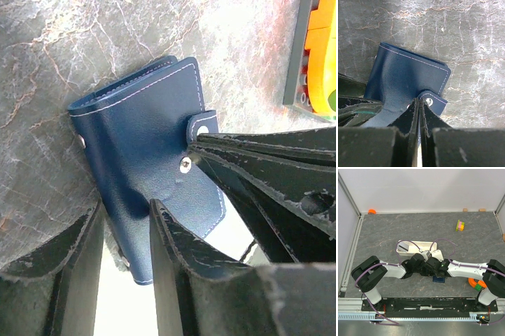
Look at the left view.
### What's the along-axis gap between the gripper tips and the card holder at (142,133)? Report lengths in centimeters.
2.0 centimeters

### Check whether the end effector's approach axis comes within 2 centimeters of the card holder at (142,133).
nope

